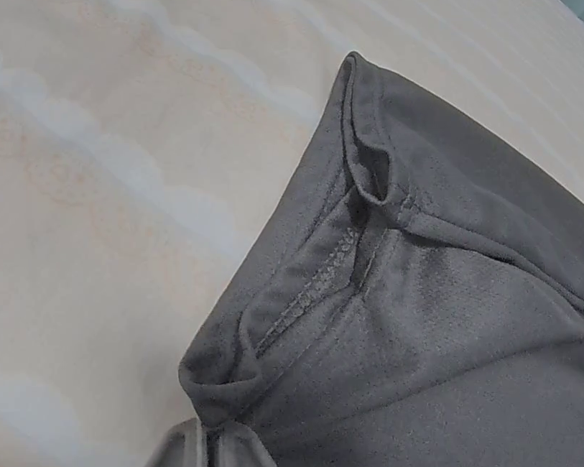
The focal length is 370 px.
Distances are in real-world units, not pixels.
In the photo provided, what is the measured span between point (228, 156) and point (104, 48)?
0.074 meters

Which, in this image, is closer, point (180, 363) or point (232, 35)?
point (180, 363)

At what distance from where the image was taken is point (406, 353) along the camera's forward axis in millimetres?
119

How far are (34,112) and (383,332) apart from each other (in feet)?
0.466

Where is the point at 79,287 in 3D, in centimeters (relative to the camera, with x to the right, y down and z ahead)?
(-5.9, 1.5, 9.4)

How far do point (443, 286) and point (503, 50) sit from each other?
0.337 meters

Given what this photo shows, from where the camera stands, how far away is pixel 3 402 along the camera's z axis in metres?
0.072

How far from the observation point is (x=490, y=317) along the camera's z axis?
14.0 cm

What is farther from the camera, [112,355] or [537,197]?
[537,197]

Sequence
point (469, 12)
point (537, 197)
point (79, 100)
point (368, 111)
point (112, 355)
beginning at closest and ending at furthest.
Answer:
point (112, 355), point (79, 100), point (368, 111), point (537, 197), point (469, 12)

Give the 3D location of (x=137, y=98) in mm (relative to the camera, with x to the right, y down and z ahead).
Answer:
(-58, -53, 131)

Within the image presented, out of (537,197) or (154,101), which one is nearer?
(154,101)

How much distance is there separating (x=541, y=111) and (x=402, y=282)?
294 millimetres

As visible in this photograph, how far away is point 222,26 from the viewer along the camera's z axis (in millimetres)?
173

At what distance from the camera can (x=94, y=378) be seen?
85 millimetres

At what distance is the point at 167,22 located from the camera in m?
0.159

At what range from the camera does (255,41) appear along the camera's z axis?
0.582ft

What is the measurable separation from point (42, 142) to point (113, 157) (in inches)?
1.00

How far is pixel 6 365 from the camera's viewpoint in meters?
0.076

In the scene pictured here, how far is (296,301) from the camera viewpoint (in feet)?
0.380

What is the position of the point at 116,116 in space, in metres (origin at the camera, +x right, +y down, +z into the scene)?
(-0.063, -0.044, 0.124)

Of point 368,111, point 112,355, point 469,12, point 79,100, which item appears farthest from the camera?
point 469,12

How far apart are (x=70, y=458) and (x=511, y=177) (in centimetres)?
23.4
